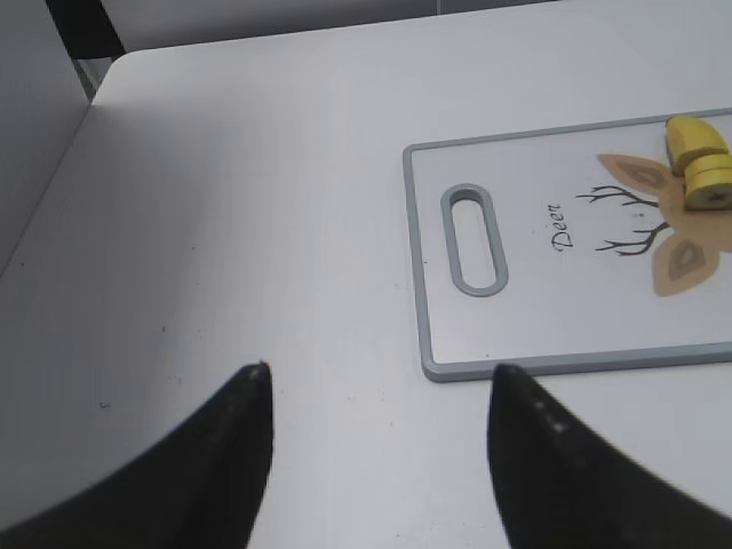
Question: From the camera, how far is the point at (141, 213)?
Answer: approximately 48.4 cm

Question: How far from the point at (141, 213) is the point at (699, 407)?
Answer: approximately 43.3 cm

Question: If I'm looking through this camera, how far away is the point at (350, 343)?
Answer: approximately 38.0 cm

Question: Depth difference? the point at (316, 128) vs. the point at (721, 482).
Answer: approximately 22.6 cm

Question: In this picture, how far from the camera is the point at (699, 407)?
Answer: approximately 32.8 cm

